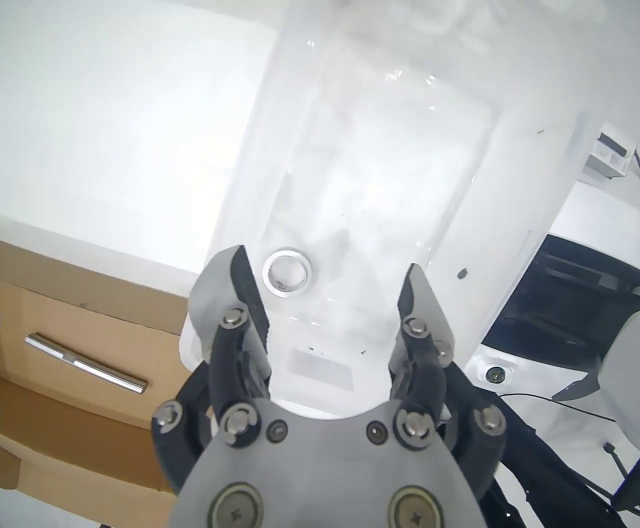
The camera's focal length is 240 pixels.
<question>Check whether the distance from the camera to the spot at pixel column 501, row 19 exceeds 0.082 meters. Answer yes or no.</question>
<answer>Yes.</answer>
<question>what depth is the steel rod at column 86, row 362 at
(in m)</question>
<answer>Somewhere near 0.264 meters.</answer>
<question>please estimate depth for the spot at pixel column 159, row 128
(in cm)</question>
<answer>I'd say 21.3 centimeters.</answer>
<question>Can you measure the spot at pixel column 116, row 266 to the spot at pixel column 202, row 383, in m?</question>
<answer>Approximately 0.240 meters.</answer>
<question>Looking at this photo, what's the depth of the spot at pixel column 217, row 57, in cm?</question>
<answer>Its depth is about 19.9 centimeters.</answer>
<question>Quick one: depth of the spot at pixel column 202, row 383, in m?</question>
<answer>Depth: 0.081 meters.</answer>
